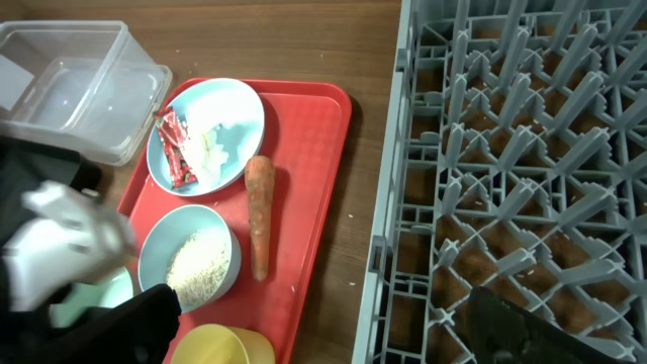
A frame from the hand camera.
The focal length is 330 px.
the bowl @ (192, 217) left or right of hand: left
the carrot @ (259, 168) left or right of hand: left
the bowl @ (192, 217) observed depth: 389 mm
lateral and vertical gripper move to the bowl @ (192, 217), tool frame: 154 mm to the left and 130 mm down
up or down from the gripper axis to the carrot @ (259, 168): down
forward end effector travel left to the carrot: 287 mm
